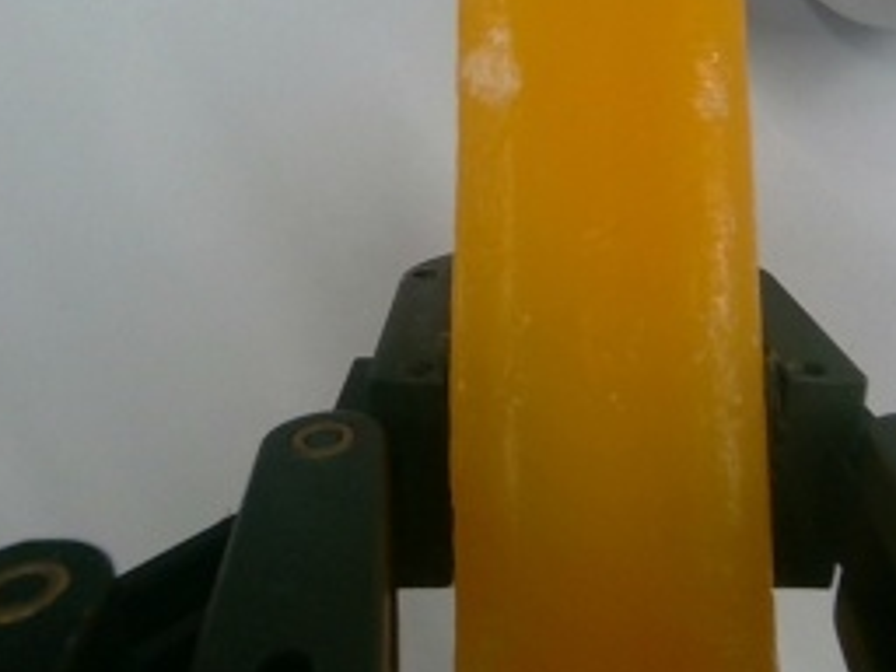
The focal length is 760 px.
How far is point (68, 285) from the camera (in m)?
0.203
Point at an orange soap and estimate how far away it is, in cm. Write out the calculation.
Pixel: (607, 393)
Edges: (456, 275), (753, 270)
Apparent span = sqrt((753 - 456)^2 + (275 - 270)^2) = 297 px
Actual span: about 3.0 cm
Distance from the camera = focal length * actual span / apparent span = 760 * 3.0 / 297 = 7.7 cm
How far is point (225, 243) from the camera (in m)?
0.209
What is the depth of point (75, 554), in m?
0.060
